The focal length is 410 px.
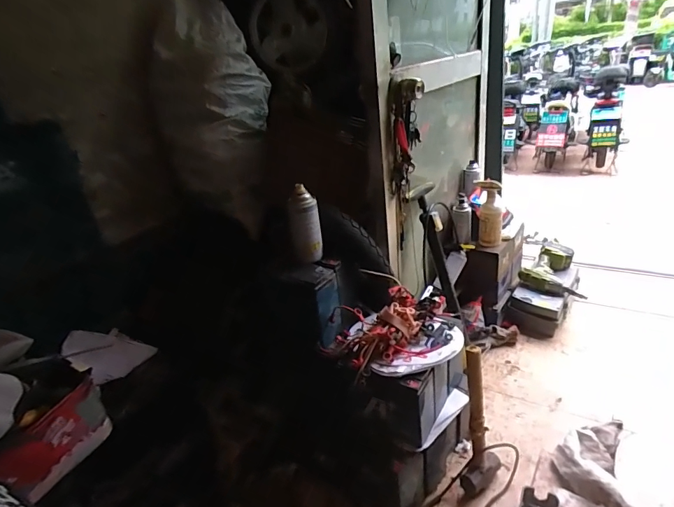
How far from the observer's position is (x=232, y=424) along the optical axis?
1100 mm

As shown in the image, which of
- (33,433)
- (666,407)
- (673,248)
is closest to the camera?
(33,433)

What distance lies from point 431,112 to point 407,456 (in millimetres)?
931

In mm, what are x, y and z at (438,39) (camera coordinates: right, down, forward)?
(295, -619, 1186)

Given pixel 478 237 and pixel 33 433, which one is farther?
pixel 478 237

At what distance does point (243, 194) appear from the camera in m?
1.244

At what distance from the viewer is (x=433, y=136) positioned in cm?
128.1

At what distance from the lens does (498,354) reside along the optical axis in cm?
133.7

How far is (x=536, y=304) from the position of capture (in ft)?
4.651

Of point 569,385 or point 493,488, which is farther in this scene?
point 569,385

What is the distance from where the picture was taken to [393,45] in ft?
3.192

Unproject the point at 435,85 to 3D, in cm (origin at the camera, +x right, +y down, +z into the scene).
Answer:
(27.6, -47.0, 114.9)

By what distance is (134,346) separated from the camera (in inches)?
42.79

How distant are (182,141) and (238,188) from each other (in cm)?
41.7

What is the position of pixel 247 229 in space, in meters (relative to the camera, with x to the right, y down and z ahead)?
(-0.272, -0.074, 1.250)

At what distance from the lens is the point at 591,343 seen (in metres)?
1.372

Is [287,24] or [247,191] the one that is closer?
[247,191]

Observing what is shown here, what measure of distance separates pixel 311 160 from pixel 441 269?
50.7 centimetres

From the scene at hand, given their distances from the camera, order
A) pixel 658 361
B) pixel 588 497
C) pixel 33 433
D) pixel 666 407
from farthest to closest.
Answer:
pixel 658 361 → pixel 666 407 → pixel 588 497 → pixel 33 433

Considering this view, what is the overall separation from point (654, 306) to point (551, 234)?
75.9 cm

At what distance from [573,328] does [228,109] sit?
138.4 cm

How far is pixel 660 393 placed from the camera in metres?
1.161

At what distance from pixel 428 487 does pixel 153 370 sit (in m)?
0.760
